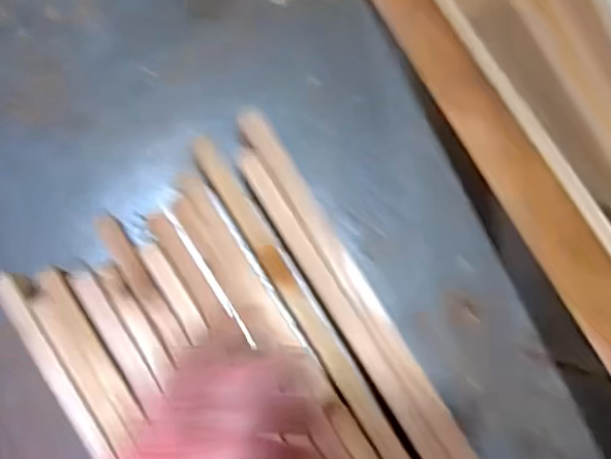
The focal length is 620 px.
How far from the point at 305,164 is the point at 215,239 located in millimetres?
102

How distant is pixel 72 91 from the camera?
467mm

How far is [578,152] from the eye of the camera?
0.401m

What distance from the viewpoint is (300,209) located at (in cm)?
41.7

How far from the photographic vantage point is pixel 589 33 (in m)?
0.413

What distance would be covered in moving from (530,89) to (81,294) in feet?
1.040

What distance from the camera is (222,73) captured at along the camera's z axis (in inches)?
18.97

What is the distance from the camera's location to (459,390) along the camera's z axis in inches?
17.41

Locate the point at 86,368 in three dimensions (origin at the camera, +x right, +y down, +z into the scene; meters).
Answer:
(-0.145, 0.092, 0.381)

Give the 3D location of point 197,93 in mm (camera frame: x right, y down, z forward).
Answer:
(-85, -101, 476)

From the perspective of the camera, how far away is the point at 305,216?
0.416 meters

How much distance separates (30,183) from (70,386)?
163 millimetres

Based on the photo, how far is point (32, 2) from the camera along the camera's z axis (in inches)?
18.68

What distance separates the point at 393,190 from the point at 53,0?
299 millimetres

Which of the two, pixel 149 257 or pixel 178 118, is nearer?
pixel 149 257

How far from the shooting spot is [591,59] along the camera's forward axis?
16.09 inches

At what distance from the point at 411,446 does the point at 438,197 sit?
0.594ft

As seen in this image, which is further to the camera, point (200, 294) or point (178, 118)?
point (178, 118)

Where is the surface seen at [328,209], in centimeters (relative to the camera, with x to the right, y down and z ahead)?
(1.3, -1.2, 46.7)

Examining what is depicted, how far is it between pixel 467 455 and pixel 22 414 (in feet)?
1.034
